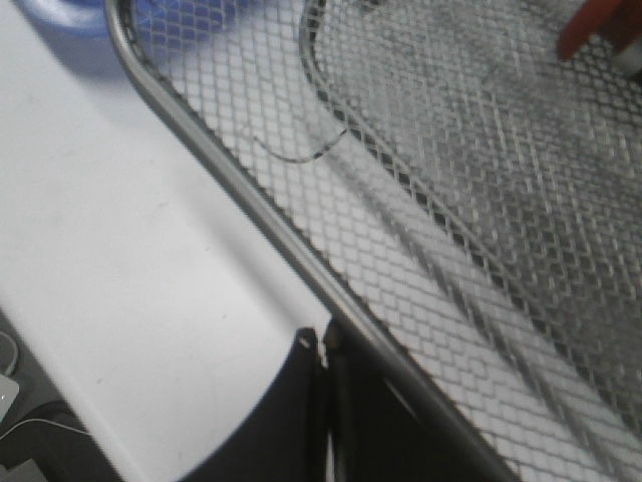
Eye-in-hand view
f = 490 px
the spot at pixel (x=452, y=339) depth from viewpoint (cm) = 19.0
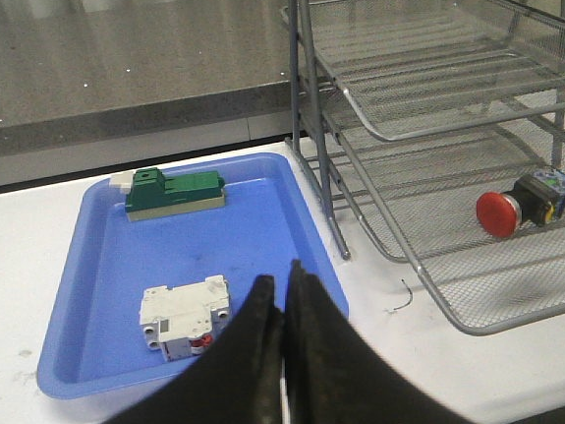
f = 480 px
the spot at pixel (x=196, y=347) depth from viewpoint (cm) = 40.7
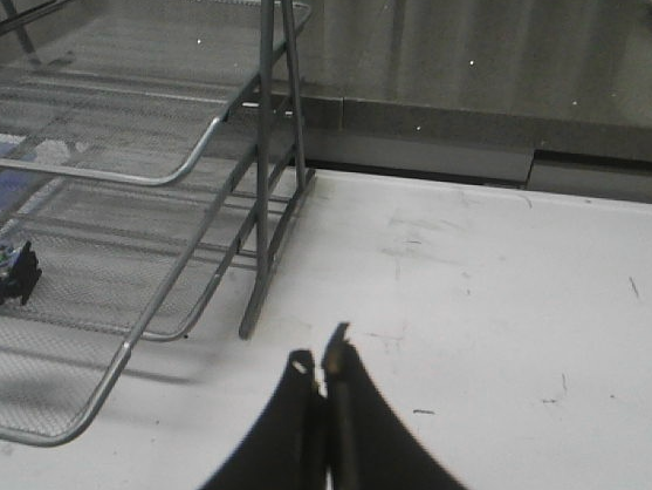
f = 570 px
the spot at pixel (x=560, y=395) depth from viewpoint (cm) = 44.5
